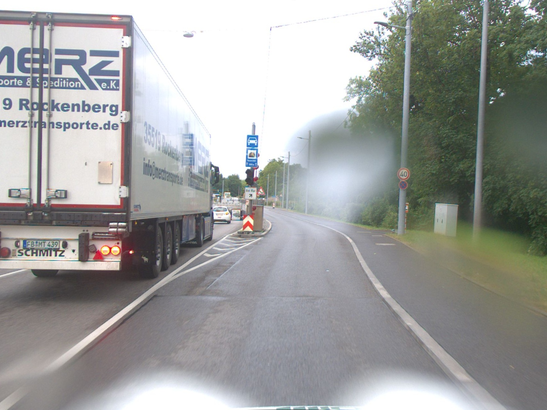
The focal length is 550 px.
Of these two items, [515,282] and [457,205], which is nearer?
[515,282]

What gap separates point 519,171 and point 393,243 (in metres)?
8.80

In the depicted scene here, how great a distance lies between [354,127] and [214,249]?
1625 inches

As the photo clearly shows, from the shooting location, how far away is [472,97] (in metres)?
32.5

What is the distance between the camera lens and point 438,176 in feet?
96.6

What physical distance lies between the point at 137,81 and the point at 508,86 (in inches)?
1031

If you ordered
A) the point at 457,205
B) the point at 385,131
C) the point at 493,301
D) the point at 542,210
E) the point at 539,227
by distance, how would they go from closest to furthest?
the point at 493,301, the point at 542,210, the point at 539,227, the point at 457,205, the point at 385,131

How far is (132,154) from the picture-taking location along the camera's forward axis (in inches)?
316

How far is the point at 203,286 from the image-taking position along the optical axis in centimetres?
1027

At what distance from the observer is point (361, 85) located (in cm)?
5445

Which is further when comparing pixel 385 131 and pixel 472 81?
pixel 385 131

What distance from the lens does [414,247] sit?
62.0 ft

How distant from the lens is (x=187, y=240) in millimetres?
15009

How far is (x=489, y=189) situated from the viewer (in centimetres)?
2687

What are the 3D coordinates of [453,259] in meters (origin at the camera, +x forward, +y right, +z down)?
(14.82, 4.88, 1.41)

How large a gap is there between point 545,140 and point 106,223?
2307 centimetres

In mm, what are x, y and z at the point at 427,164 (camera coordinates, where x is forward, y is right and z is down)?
(29314, 8235, -2056)

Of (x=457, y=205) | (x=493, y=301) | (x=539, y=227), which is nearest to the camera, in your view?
(x=493, y=301)

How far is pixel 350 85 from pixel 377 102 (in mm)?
10144

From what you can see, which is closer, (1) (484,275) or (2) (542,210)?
(1) (484,275)

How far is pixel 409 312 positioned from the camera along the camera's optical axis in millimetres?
7630

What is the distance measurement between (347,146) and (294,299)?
51421mm

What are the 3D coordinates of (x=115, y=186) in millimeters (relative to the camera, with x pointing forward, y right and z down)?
(7472, -2116, -243)
